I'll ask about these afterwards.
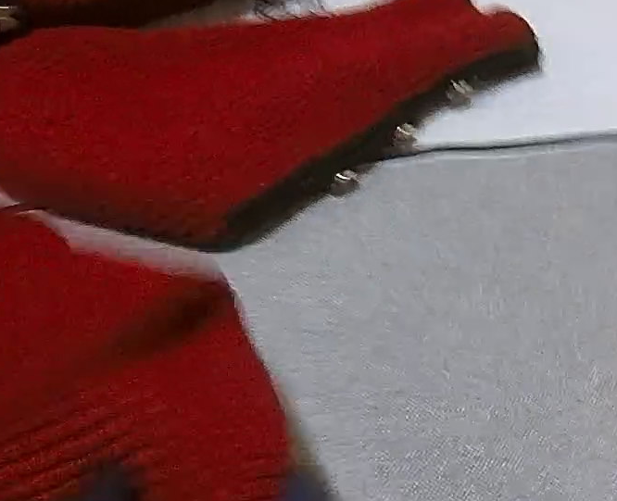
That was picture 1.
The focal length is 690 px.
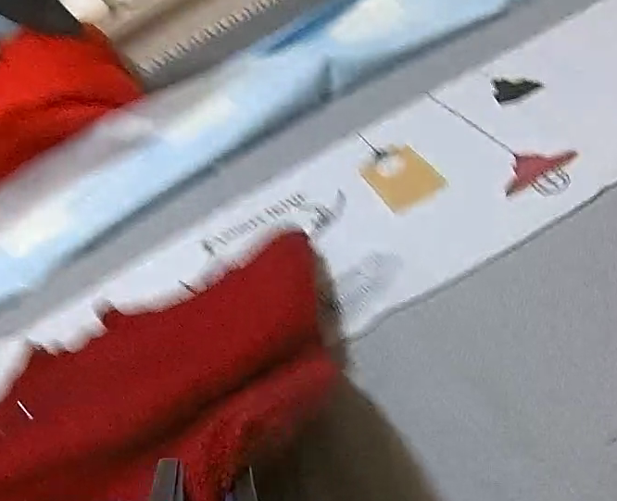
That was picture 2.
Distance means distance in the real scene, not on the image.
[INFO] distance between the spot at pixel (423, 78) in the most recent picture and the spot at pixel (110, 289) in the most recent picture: 0.448 m
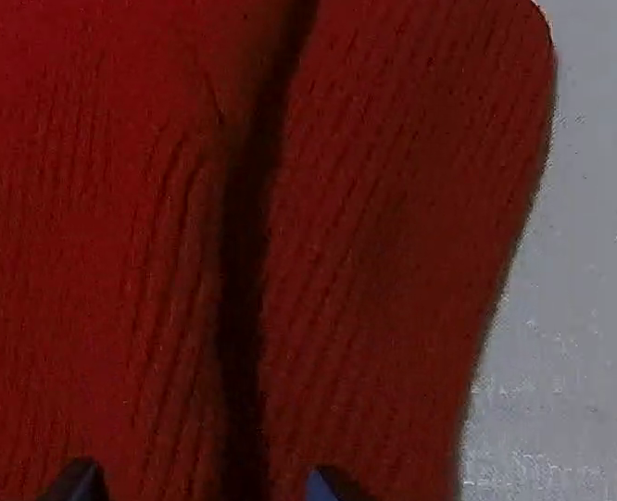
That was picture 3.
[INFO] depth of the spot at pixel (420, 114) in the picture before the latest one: 0.755 m
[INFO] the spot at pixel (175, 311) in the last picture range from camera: 0.158 m
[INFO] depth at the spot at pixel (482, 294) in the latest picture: 0.210 m
